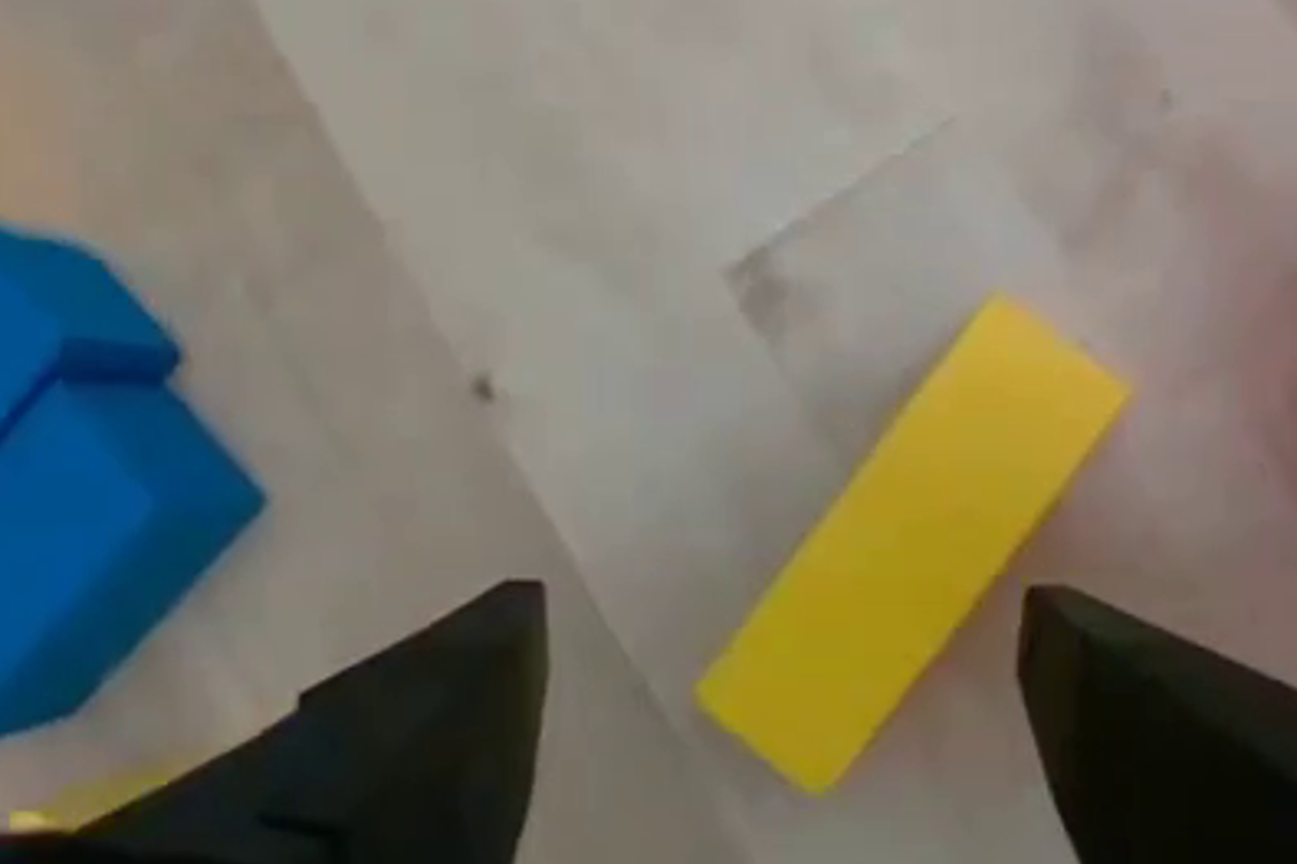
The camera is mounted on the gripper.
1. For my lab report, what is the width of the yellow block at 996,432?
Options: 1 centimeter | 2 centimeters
2 centimeters
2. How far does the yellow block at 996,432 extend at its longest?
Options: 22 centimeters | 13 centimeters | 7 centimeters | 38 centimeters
7 centimeters
